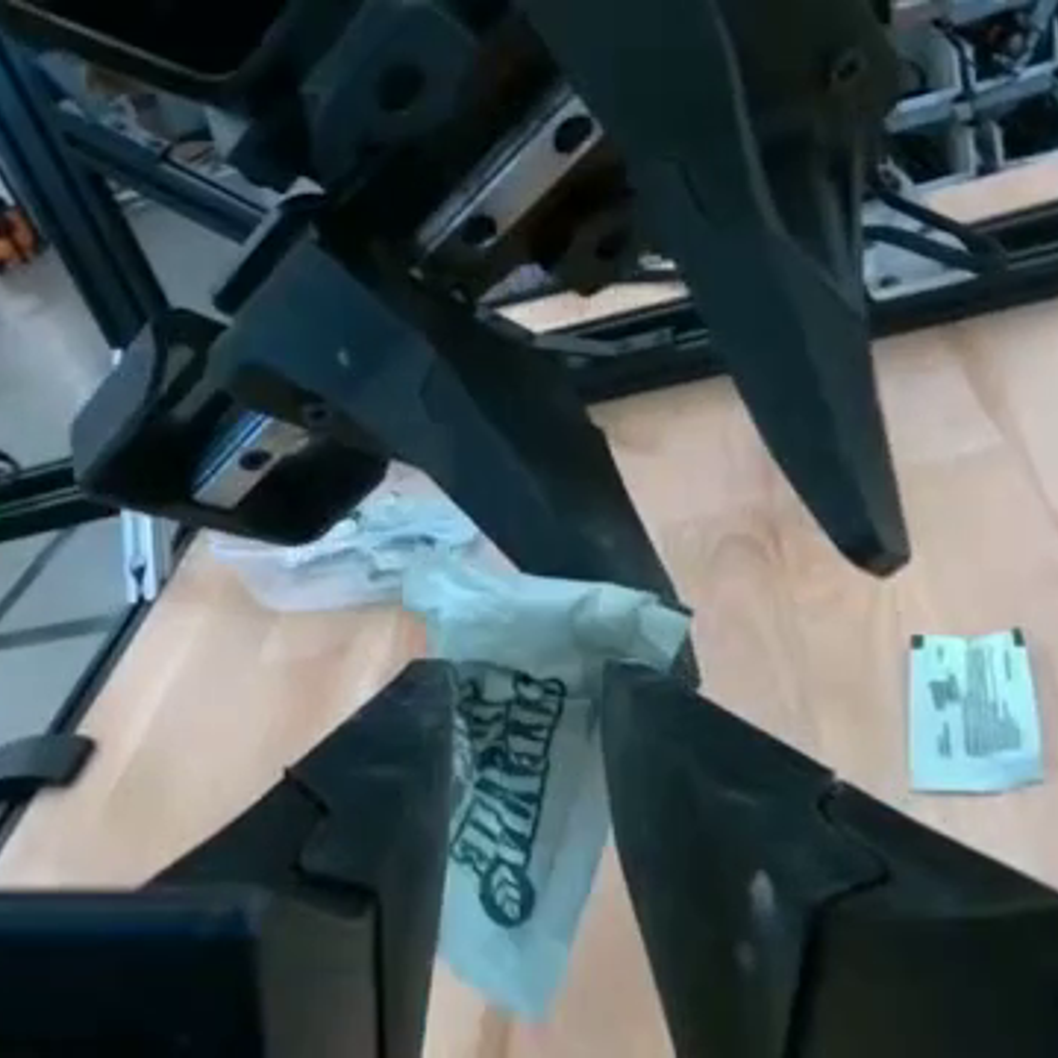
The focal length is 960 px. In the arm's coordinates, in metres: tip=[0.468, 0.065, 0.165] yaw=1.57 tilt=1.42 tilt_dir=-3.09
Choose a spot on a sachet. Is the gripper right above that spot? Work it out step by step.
Sachet: at (509, 780)
Going straight down, the gripper lands at: (566, 802)
Gap right in the picture ≈ -0.005 m
Gap up in the picture ≈ -0.001 m
Picture right, in the arm's axes = (cos(yaw), sin(yaw)) = (cos(1.57), sin(1.57)) = (0.001, 1.000)
Picture up, in the arm's axes = (-sin(yaw), cos(yaw)) = (-1.000, 0.001)
Move = gap right × picture right + gap up × picture up = -0.005 × (0.001, 1.000) + (-0.001) × (-1.000, 0.001) = (0.001, -0.005) m
Goal = tip + move = (0.468, 0.065) + (0.001, -0.005) = (0.469, 0.060) m
Distance to move = √(0.001² + (-0.005)²) = 0.005 m
Lined up (within 0.02 m)? 0.005 < 0.02, so yes
